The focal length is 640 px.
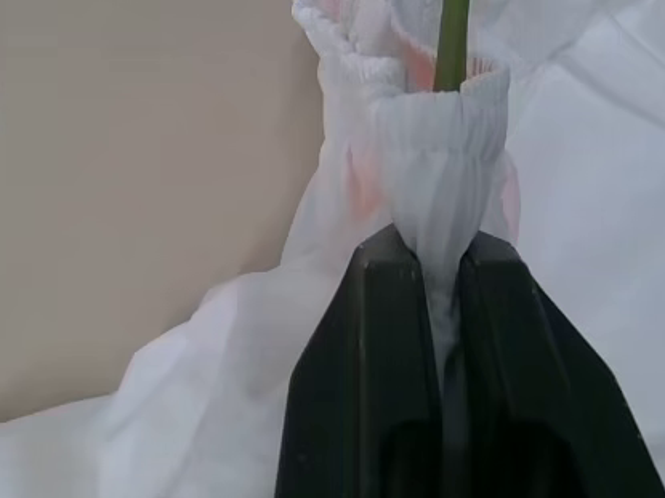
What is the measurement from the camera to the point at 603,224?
234 mm

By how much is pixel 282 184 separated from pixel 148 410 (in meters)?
0.097

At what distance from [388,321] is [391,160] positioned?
2.2cm

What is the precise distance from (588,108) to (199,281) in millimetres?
169

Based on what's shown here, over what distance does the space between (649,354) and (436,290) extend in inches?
7.04

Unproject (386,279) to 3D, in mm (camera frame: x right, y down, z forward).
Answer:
(6, 3, 72)

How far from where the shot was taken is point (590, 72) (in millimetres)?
247

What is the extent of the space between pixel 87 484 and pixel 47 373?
0.150 feet

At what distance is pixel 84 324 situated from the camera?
0.824ft

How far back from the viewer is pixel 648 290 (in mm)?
226

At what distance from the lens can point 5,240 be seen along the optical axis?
26.6 centimetres

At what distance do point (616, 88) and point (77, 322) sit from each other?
9.19 inches

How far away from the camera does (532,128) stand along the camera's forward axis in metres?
0.245

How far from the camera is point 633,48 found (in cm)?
24.6

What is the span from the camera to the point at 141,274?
0.250 meters

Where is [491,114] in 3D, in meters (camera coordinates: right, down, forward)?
(0.020, -0.017, 0.078)

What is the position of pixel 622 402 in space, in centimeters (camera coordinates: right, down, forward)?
(3.0, 1.6, 6.4)

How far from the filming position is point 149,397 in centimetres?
23.1
